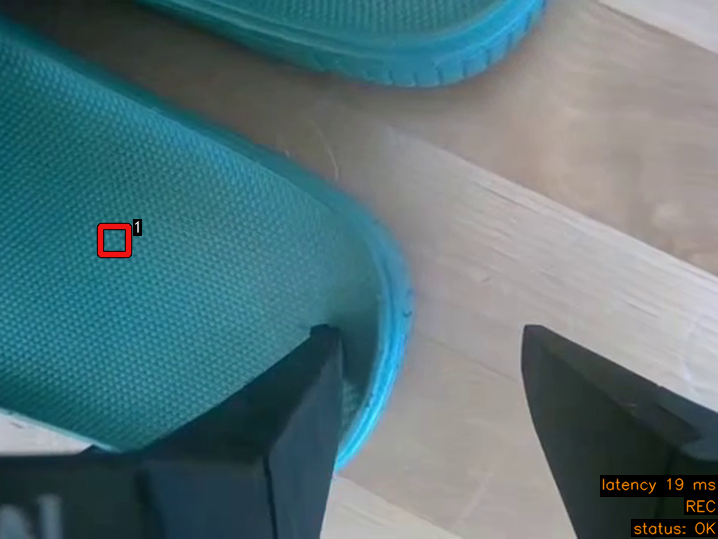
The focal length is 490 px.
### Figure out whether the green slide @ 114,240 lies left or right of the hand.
left

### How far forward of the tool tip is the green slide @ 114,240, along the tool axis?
about 1.0 in

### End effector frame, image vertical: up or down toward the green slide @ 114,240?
up

